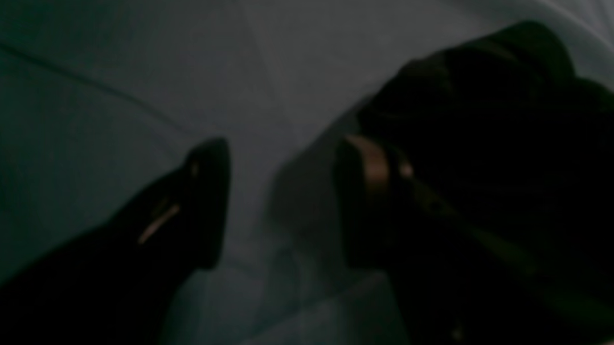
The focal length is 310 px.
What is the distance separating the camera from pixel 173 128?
160 millimetres

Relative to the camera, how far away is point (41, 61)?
0.144 metres

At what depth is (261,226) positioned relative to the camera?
171 mm

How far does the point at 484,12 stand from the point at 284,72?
150mm

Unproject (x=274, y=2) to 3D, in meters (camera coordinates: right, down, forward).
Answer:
(-0.019, -0.096, 0.178)

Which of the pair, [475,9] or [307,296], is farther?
[475,9]

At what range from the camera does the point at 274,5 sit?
0.178m

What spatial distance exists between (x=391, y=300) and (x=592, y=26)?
265 millimetres

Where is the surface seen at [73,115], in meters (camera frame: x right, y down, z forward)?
(-0.114, -0.028, 0.147)

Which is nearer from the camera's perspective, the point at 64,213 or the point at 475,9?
the point at 64,213

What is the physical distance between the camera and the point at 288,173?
0.177 metres

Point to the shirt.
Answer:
[499,97]

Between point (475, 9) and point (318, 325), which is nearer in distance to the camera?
point (318, 325)

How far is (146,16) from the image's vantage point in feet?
0.519

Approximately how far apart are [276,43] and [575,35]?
0.769ft

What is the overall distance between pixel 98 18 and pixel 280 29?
0.092 meters

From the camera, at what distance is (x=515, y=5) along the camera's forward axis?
0.229 metres

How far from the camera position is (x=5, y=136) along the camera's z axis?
13.8cm
